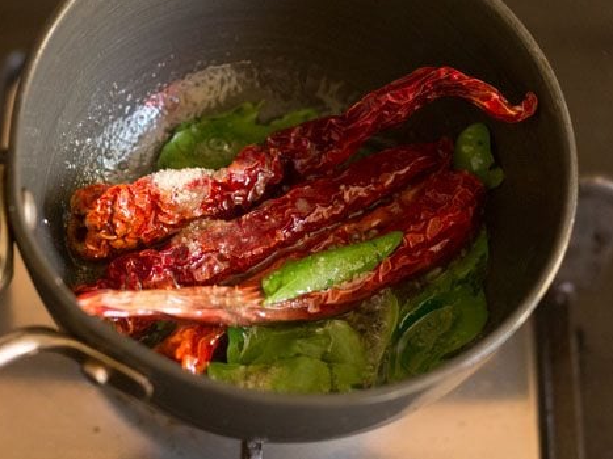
**Say the depth of the dried red chili seen at 265,165. (in centimetres) Format: JSON**
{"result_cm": 30.8}

**Camera-to-pixel 513,374 range? (in centimetres) Format: JSON**
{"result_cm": 32.0}

**Is pixel 164,241 more distant from the camera than 44 centimetres? Format: JSON**
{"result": false}

**What's the camera's distance to pixel 549,164? (in centimetres) Format: JSON**
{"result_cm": 28.2}

**Pixel 566,182 to the dried red chili seen at 265,165, how far? (in centimetres) Format: JSON**
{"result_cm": 6.4}

